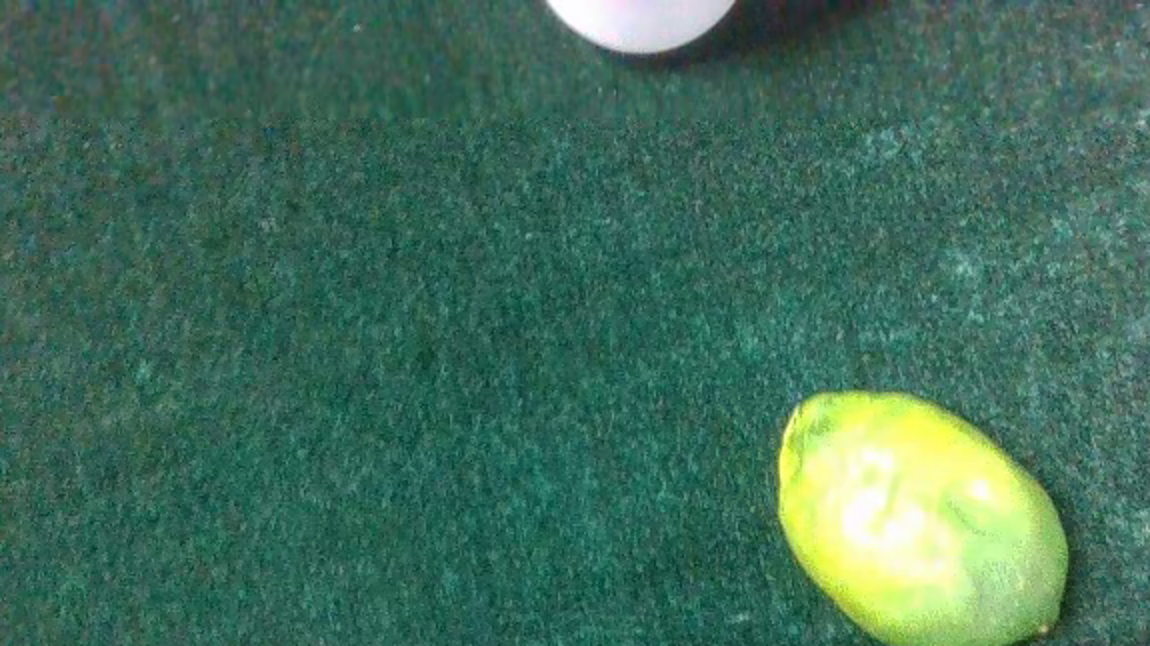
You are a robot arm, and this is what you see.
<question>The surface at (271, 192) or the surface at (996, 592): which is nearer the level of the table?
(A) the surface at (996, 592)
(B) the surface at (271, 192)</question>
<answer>(B) the surface at (271, 192)</answer>
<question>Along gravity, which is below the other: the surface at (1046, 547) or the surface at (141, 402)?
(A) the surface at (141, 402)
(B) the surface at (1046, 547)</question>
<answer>(A) the surface at (141, 402)</answer>
